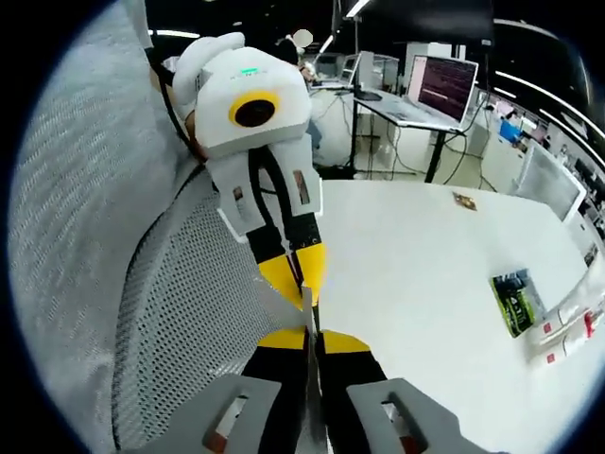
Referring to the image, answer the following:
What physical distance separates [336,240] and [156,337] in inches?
10.19

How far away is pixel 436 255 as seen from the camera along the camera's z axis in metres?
0.274

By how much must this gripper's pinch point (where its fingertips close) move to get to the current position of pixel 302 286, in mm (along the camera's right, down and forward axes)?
(-20, -21, 8)

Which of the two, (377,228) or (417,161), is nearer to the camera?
(377,228)

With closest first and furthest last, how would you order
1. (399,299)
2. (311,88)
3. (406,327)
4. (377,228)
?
(406,327), (399,299), (377,228), (311,88)

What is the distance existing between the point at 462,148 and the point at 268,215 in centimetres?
378.1

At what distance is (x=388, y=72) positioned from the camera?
3.376 metres

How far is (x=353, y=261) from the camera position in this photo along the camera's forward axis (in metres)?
0.272

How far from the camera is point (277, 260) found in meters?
0.130

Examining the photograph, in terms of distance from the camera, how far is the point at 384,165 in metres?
1.859

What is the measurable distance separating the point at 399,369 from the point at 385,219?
9.45 inches

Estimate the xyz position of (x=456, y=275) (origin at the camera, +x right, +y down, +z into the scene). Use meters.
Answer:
(0.215, 0.059, 0.246)

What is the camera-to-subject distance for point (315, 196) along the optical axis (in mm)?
140

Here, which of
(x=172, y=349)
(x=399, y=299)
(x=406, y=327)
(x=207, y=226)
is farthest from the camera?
(x=399, y=299)

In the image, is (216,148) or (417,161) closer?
(216,148)

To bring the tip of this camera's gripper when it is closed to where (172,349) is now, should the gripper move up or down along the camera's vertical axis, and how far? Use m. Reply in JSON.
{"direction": "down", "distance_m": 0.020}

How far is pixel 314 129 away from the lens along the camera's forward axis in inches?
54.86

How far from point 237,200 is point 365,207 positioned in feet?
0.885

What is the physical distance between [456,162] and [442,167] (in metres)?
0.525

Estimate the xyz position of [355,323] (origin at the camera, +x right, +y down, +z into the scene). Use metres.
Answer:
(0.047, 0.098, 0.211)

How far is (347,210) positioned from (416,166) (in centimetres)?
180.8

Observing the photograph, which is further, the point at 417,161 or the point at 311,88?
the point at 417,161

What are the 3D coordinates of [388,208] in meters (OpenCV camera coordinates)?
(0.136, -0.053, 0.353)

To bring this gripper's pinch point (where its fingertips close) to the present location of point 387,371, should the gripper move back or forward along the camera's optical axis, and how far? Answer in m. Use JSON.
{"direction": "forward", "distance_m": 0.041}

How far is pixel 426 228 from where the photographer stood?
316 mm

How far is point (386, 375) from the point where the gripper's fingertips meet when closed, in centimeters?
11.8

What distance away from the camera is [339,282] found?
0.820ft
